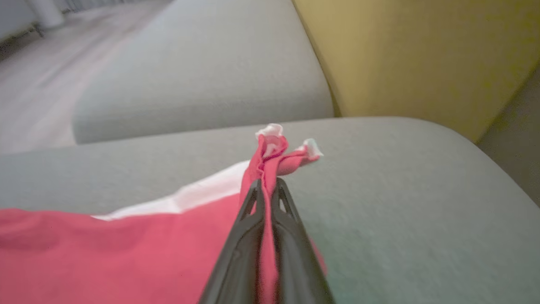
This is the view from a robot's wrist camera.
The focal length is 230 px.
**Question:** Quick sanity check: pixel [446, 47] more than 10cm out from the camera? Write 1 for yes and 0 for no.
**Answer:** 1

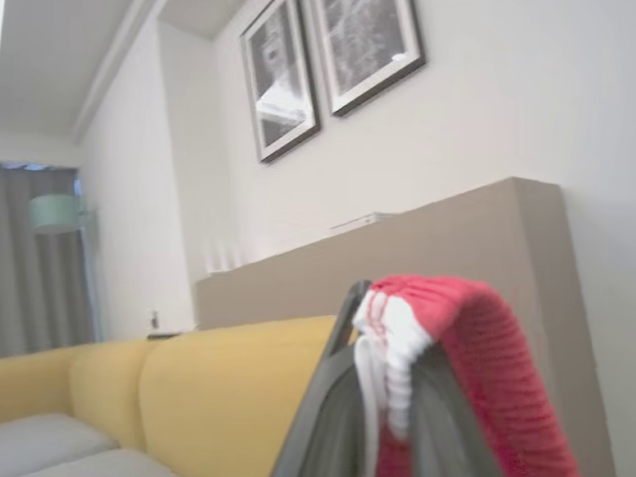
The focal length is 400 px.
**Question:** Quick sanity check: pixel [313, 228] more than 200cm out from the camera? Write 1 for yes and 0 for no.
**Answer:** 0

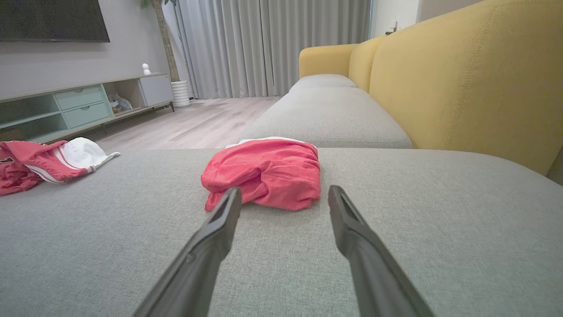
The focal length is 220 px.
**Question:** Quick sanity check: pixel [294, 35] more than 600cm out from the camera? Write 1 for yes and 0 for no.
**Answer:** 0

